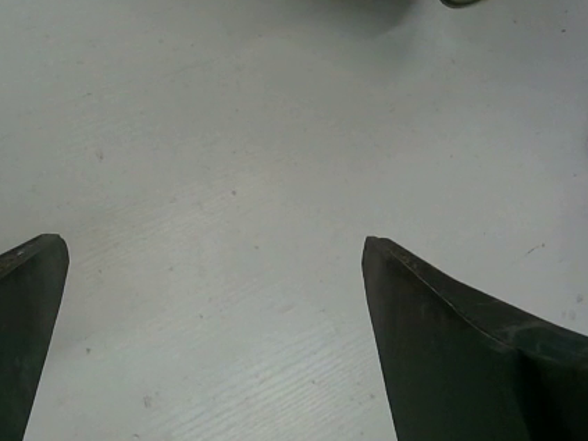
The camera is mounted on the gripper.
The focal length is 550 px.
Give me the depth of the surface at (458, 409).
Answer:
about 92 mm
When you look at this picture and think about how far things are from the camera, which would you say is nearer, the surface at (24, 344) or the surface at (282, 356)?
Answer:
the surface at (24, 344)
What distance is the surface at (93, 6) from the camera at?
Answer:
about 347 mm
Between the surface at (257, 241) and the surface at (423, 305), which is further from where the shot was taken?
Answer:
the surface at (257, 241)
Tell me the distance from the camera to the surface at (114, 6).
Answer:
about 353 mm
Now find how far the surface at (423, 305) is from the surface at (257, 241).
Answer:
about 257 mm
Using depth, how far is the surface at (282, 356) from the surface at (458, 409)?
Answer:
about 266 mm
